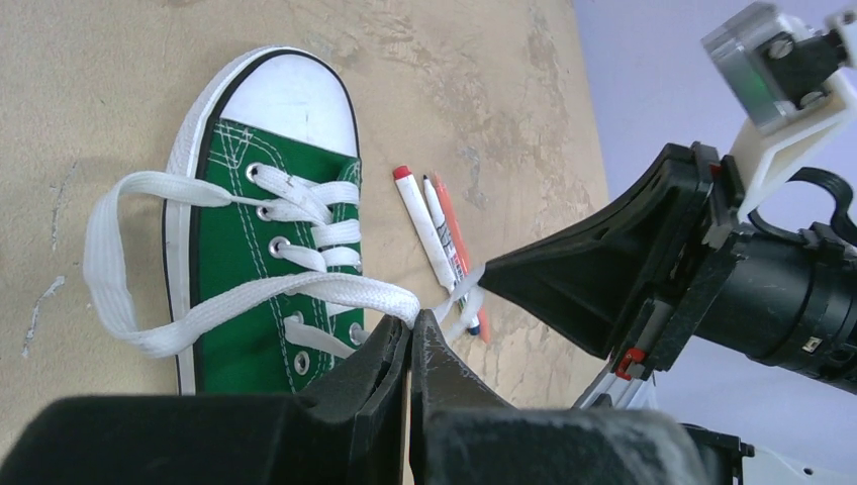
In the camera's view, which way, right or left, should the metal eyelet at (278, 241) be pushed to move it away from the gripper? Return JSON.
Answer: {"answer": "left"}
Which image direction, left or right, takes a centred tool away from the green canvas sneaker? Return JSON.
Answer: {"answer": "right"}
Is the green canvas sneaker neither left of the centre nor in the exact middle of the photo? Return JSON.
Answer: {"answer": "no"}
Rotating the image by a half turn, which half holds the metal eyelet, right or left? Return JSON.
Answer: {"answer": "right"}
